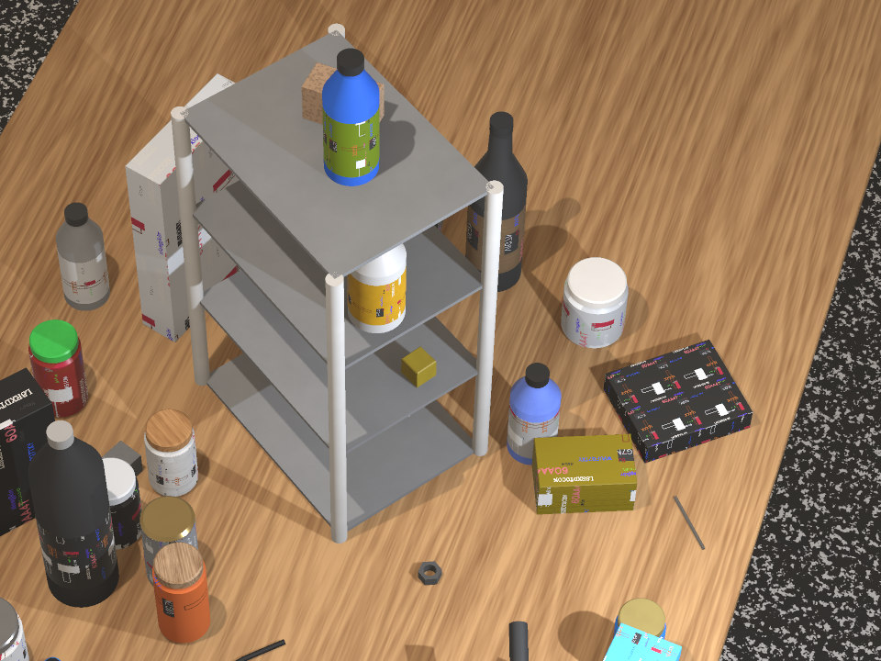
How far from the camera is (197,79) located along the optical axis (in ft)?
12.371

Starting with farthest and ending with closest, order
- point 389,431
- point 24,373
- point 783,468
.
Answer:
point 783,468
point 389,431
point 24,373

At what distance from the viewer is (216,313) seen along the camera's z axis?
329.5cm

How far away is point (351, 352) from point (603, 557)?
46.9 cm

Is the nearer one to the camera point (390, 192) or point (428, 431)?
point (390, 192)

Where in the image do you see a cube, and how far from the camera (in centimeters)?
(418,366), 321.3 centimeters

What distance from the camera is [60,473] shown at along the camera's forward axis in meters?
3.037

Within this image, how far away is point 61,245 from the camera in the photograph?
3.424 m

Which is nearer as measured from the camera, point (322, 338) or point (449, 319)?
point (322, 338)

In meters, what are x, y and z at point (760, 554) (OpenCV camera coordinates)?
(0.498, 0.348, 4.133)

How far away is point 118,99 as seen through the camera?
3744mm

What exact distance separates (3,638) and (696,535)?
865mm

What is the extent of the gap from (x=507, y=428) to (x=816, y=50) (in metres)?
0.837

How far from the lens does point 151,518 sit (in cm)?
317.3

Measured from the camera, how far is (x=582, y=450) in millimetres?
3319

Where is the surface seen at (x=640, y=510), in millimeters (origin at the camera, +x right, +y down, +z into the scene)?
(251, 227, 3340)

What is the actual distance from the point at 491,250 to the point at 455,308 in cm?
48.1

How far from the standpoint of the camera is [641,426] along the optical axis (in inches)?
132.88
